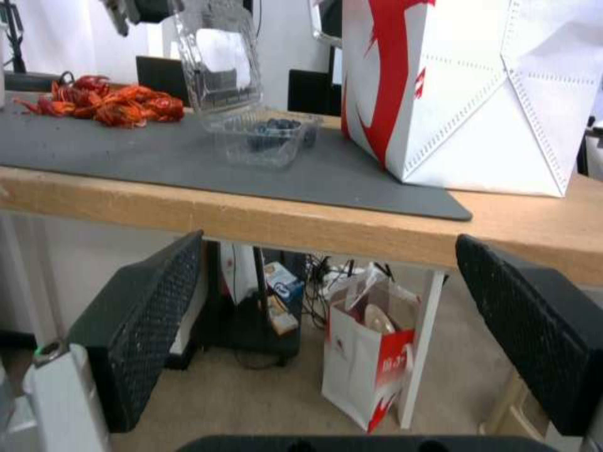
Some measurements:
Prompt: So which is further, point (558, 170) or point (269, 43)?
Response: Point (269, 43).

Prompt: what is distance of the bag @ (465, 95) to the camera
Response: ~30.6 centimetres.

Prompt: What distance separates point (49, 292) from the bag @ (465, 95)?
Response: ~133.1 centimetres.

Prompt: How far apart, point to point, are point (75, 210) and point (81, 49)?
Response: ~83.9 centimetres.

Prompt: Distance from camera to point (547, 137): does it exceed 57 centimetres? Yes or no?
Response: No.

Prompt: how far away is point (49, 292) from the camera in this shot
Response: ~106.6 centimetres.

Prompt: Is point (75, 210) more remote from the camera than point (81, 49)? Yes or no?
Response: No.

